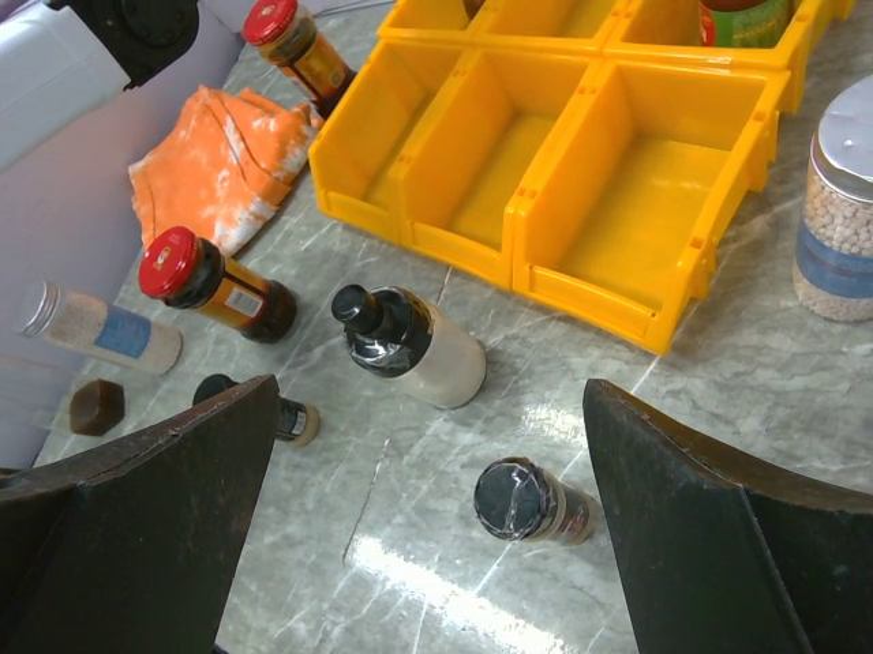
What would you say the width of the small dark bottle at (x=401, y=339) is?
(A) 10.9 cm
(B) 5.6 cm
(C) 2.9 cm
(D) 21.1 cm
B

How wide is the black cap at (x=513, y=496) from the gripper's point of view?
(A) 0.9 cm
(B) 0.4 cm
(C) 1.9 cm
(D) 3.9 cm
D

How far does the camera sit from the small dark bottle at (x=401, y=339)?
(A) 115.0 cm
(B) 76.3 cm
(C) 33.6 cm
(D) 50.7 cm
C

How much is the distance from the black cap at (x=513, y=496) to the small dark bottle at (x=401, y=339)?
(A) 11.9 cm
(B) 20.1 cm
(C) 7.0 cm
A

the depth at the black cap at (x=513, y=496)?
(A) 49.2 cm
(B) 15.0 cm
(C) 27.1 cm
C

